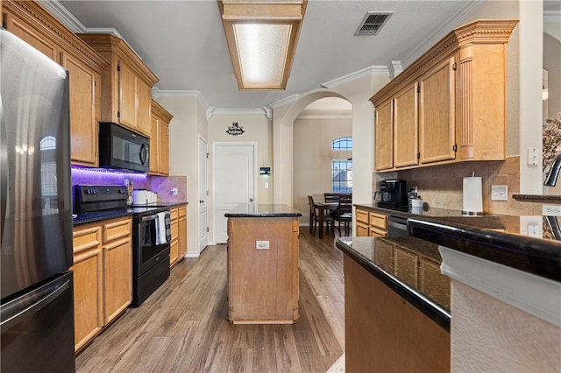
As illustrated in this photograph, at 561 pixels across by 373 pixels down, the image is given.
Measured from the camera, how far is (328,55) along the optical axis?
315 cm

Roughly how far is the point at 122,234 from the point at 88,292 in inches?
22.0

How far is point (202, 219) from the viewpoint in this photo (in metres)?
4.86

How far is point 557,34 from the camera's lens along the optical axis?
2275 mm

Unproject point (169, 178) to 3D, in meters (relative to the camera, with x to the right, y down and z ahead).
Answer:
(-1.86, -0.14, 4.43)

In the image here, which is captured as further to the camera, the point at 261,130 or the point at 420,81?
the point at 261,130

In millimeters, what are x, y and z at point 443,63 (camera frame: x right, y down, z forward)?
(1376, -1042, 2232)

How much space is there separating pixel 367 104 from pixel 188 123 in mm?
2853

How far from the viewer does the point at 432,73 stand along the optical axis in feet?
7.78

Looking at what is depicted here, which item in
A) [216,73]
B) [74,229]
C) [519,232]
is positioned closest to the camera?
[519,232]

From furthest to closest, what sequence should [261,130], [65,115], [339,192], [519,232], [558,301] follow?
[339,192] → [261,130] → [65,115] → [519,232] → [558,301]

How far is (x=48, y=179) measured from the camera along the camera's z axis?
4.22 feet

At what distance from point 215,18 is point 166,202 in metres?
2.79

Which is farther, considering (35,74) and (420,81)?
(420,81)

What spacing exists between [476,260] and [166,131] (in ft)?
14.9

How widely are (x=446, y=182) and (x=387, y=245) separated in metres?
1.95

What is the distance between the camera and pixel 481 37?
1.98m

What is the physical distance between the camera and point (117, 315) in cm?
230

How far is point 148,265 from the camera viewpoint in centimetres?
276

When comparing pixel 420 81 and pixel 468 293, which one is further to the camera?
pixel 420 81

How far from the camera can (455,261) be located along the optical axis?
0.41m

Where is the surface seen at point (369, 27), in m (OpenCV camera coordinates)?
(0.89, -1.59, 2.64)

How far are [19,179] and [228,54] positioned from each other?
8.41 ft
